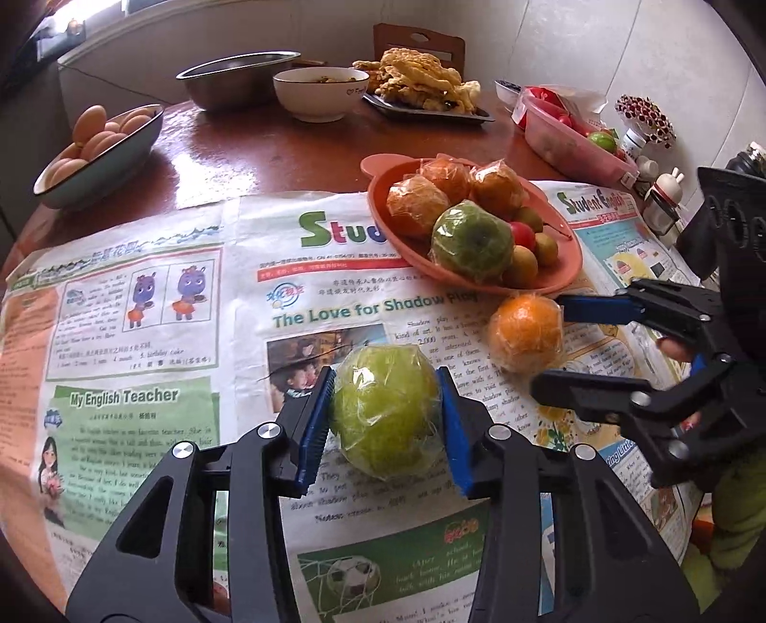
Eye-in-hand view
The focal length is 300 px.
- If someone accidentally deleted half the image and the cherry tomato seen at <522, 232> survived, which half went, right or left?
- Left.
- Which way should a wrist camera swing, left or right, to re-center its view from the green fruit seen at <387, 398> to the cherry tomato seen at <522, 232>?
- Right.
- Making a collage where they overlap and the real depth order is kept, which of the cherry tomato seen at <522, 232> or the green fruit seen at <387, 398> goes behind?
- The cherry tomato.
